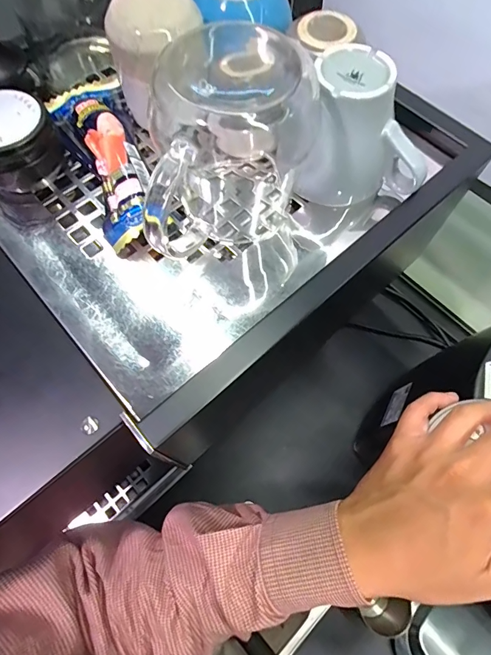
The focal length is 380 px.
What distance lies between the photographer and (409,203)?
0.27 m

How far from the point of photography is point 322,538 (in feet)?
0.85

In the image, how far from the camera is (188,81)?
22.4 cm

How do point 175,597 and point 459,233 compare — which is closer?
point 175,597

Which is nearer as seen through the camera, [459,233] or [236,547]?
[236,547]

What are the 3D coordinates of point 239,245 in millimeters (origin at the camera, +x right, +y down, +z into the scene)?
(-4, -57, 269)

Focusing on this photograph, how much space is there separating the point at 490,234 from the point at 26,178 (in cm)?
69.5

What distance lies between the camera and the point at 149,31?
0.830 feet

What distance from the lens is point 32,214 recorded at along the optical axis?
28.9 cm

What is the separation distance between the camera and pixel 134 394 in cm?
22.1

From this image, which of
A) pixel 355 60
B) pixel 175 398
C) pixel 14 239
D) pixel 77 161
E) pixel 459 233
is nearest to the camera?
pixel 175 398

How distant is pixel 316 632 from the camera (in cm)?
48.0

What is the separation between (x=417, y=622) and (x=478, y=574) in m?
0.33

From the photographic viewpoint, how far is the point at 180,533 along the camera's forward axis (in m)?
0.32

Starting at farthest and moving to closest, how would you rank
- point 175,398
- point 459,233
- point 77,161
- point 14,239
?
point 459,233 > point 77,161 > point 14,239 > point 175,398

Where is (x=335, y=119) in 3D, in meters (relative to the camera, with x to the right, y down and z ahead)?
(0.054, -0.125, 0.230)

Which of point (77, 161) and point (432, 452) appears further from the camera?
point (77, 161)

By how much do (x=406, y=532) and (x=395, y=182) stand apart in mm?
233

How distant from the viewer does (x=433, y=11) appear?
16.09 inches

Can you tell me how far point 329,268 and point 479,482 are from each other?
0.543 ft

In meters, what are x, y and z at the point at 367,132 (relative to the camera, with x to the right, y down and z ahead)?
(0.075, -0.120, 0.237)

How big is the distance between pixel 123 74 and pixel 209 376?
23.7cm

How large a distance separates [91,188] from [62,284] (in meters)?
0.09
